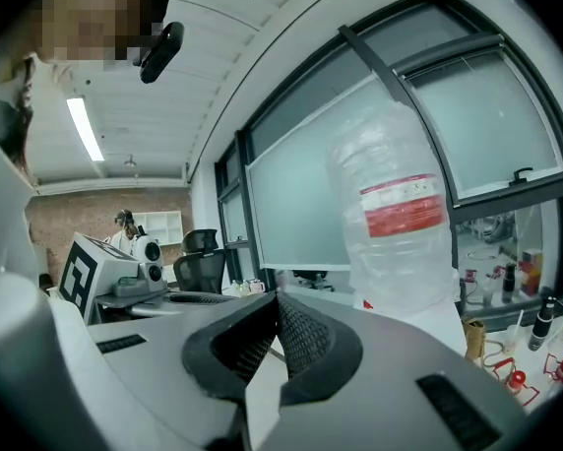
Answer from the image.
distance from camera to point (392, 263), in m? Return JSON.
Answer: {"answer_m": 0.249}
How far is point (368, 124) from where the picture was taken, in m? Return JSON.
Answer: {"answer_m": 0.235}
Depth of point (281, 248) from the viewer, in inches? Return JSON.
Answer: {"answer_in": 58.1}
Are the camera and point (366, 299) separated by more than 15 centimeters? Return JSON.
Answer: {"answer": true}
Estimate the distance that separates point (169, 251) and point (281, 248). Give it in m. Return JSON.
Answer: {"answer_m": 2.465}
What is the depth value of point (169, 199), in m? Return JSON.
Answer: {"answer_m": 2.672}
